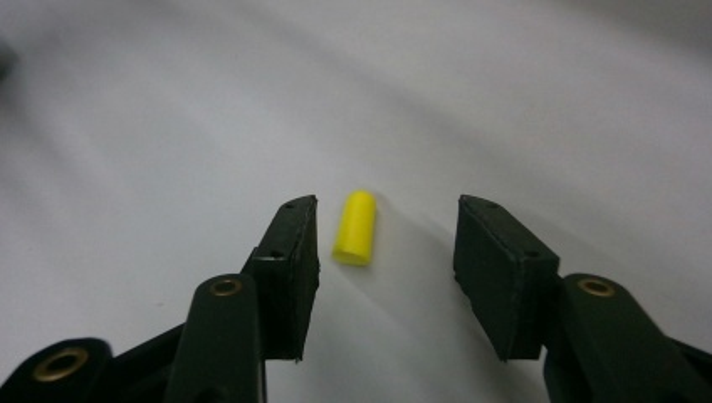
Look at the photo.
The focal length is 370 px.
length of the small yellow peg @ x=355, y=229 - 2.5 centimeters
gripper opening for the small yellow peg @ x=355, y=229 - 1.1 centimeters
